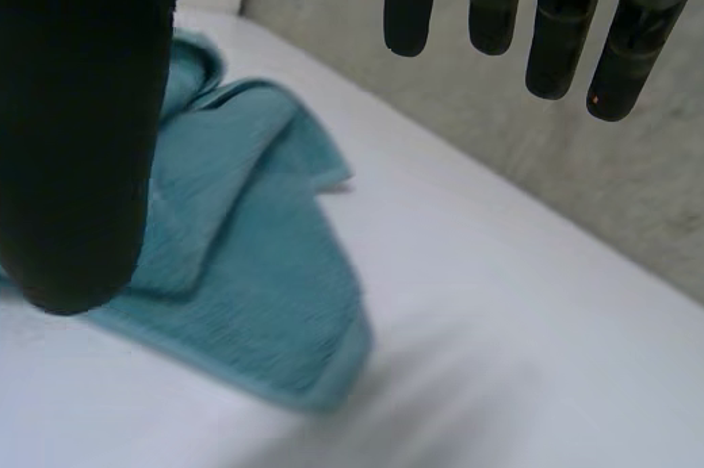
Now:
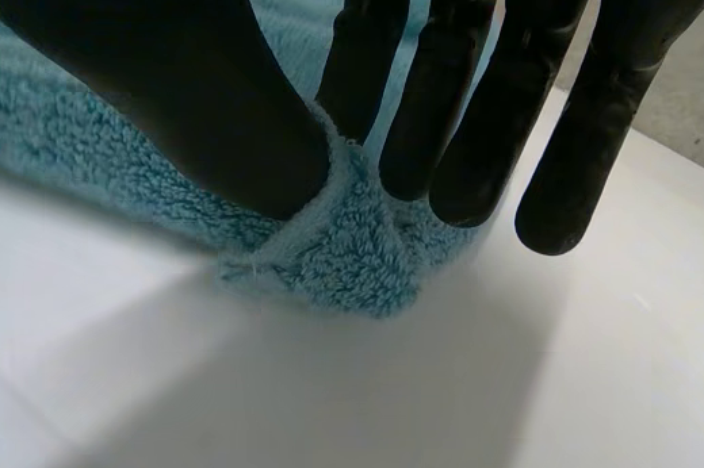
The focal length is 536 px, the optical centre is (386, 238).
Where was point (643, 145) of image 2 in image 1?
out of view
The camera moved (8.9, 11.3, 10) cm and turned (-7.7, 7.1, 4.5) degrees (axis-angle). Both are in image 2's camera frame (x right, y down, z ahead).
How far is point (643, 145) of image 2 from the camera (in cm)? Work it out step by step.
In image 1: out of view, so can't triangulate
Estimated depth ≈ 47.6 cm
